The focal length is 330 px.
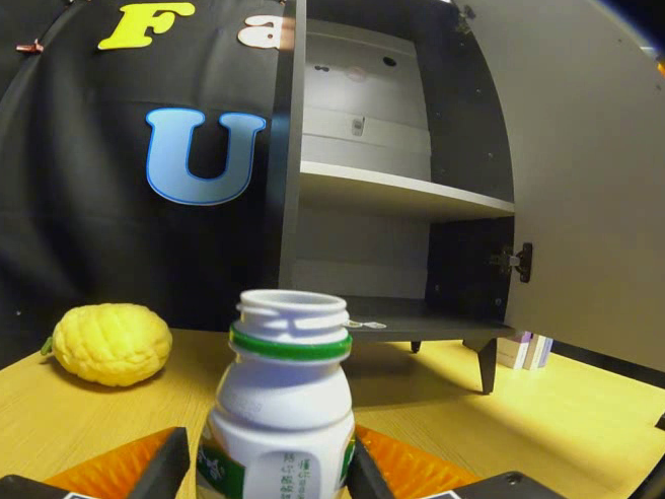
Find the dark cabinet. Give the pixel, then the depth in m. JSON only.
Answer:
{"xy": [385, 162], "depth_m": 0.689}

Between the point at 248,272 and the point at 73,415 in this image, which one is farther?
the point at 248,272

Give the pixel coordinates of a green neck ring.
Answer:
[290,349]

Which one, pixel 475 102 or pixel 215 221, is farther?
pixel 215 221

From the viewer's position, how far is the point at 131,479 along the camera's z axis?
0.223 ft

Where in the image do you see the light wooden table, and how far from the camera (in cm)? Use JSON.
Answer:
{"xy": [20, 427], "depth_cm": 16.2}

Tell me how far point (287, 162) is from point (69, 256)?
25.72 inches

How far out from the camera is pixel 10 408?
18.2 centimetres

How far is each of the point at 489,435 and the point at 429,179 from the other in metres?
0.60

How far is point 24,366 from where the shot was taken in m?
0.28

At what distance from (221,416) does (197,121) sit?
0.83m

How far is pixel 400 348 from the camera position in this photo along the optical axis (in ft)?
2.27

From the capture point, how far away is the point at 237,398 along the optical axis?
0.289 ft

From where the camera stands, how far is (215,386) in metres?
0.40

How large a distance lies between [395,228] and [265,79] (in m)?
0.61

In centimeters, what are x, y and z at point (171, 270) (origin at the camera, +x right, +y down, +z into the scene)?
(-37.7, 5.2, 69.6)

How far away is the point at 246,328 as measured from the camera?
90 mm

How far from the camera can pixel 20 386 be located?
0.762 ft

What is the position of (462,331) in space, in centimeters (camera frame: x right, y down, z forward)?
(17.7, 11.5, 39.3)

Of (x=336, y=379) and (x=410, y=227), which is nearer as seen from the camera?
(x=336, y=379)
